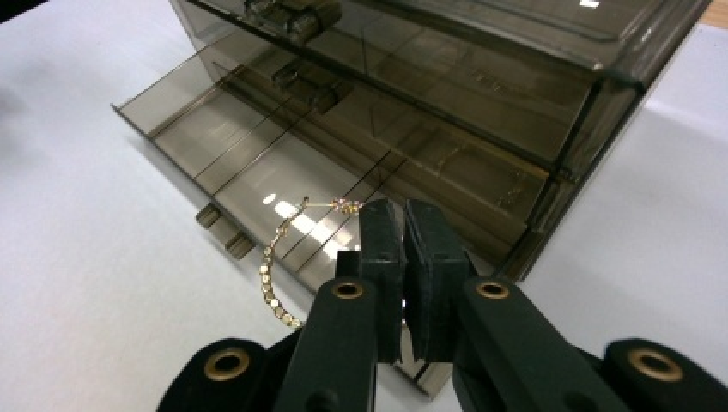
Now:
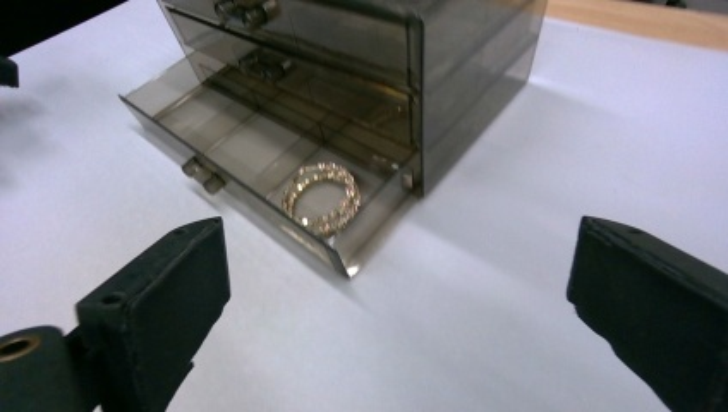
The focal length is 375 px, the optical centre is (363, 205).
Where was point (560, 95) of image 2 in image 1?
[689, 128]
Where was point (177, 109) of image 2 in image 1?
[186, 117]
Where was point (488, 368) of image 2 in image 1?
out of view
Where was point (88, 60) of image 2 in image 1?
[76, 42]
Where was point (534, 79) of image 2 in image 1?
[654, 104]
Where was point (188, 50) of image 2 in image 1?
[198, 45]
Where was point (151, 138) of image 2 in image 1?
[154, 159]
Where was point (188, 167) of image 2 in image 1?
[204, 216]
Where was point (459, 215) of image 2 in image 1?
[572, 308]
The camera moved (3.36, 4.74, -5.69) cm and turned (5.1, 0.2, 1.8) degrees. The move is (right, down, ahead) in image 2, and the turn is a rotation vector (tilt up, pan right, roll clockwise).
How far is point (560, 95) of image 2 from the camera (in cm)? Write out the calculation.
Match in image 1: (689, 128)
Lens distortion: small
Without the rotation = (689, 128) rotated by (-5.1, -0.2, -1.8) degrees = (680, 152)
Shift in x = 680 - 560 = 120 px
Pixels from centre = 680 - 363 = 317 px
Depth = (focal length * move right - pixels from centre * move ahead) / shift = (375 * 3.36 - 317 * (-5.69)) / 120 = (1260 - (-1803.73)) / 120 = 3063.73 / 120 = 25.5 cm
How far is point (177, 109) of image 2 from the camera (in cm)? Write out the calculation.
Match in image 1: (186, 117)
Lens distortion: small
Without the rotation = (186, 117) rotated by (-5.1, -0.2, -1.8) degrees = (185, 157)
Shift in y = 157 - 109 = 48 px
Pixels from centre = 157 - 205 = -48 px
Depth = (focal length * move down - pixels from centre * move ahead) / shift = (375 * 4.74 - (-48) * (-5.69)) / 48 = (1777.5 - 273.12) / 48 = 1504.38 / 48 = 31.3 cm
